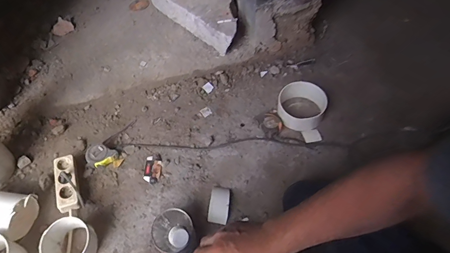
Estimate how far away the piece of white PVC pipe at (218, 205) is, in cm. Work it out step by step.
Endpoints: (221, 187), (216, 224)
True size ≈ 10.3 cm
Apparent size = √((221 - 216)² + (224 - 187)²) = 37 px
Focal length ≈ 320 px
Distance from the camera = focal length × true size / apparent size = 320 × 10.3 / 37 = 89.1 cm
